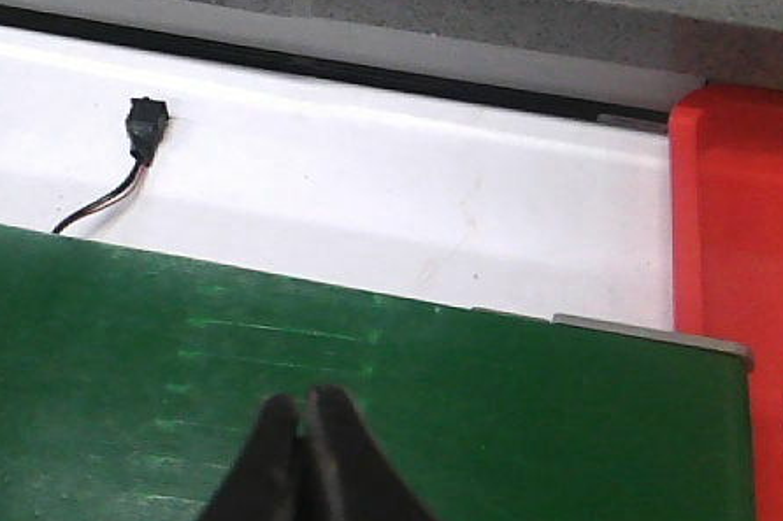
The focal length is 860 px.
[request] How far is the red plastic tray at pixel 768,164 from the end effector fingertips?
(A) 45cm
(B) 95cm
[reply] A
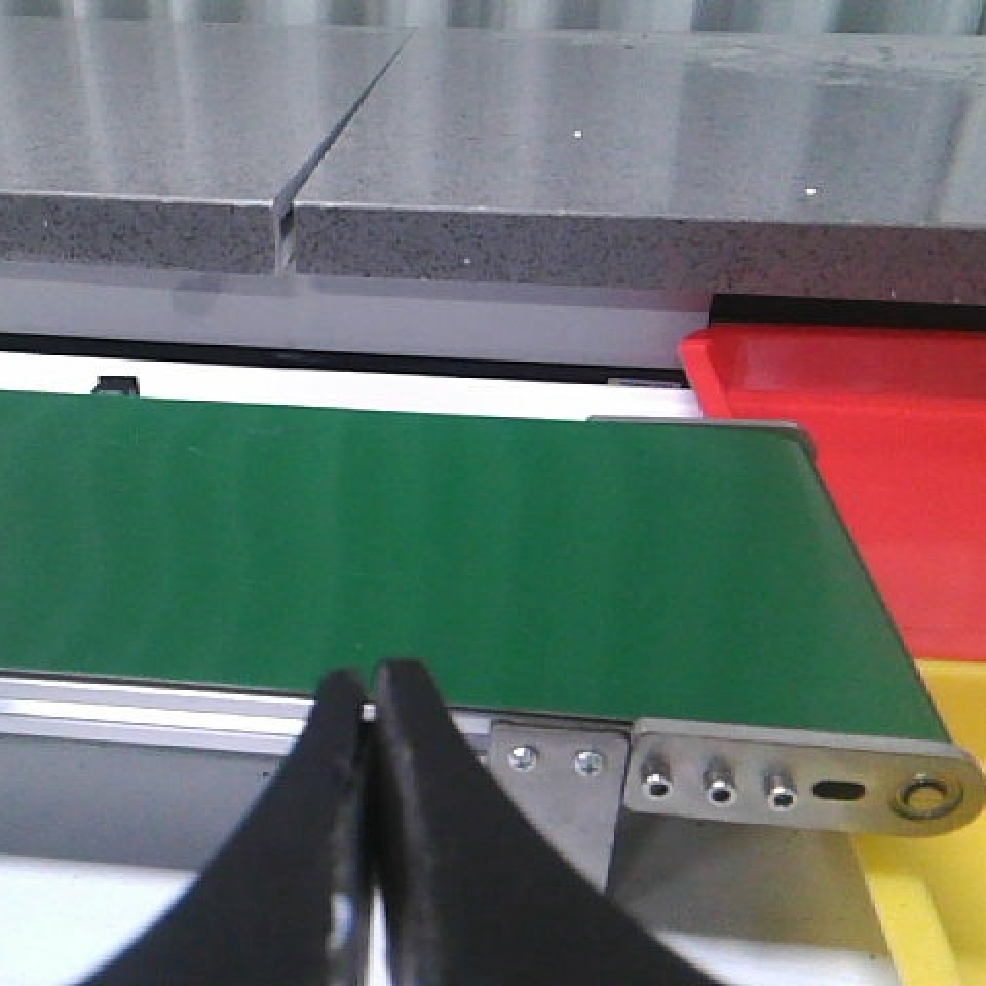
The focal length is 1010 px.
[request] How far is the yellow plastic tray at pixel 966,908 from the end effector fingertips?
(A) 13cm
(B) 25cm
[reply] B
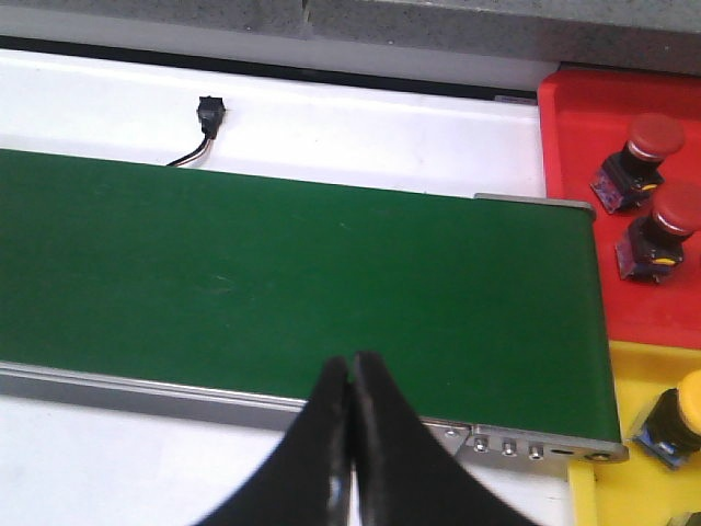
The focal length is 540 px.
[request] How far is the yellow button at pixel 690,386 from the end effector fingertips?
(A) 14cm
(B) 25cm
[reply] B
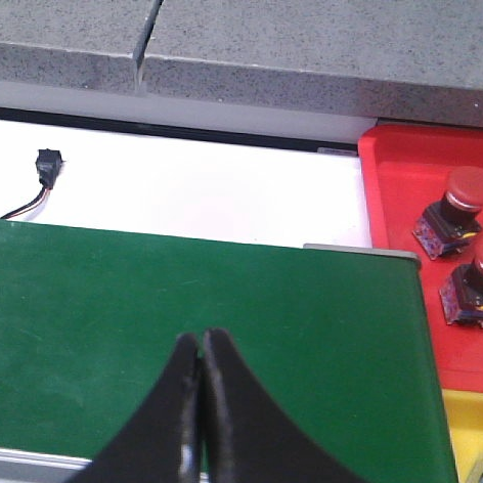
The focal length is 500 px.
[request] How far is the red plastic tray at pixel 408,161 from the end effector fingertips?
(A) 72cm
(B) 43cm
[reply] B
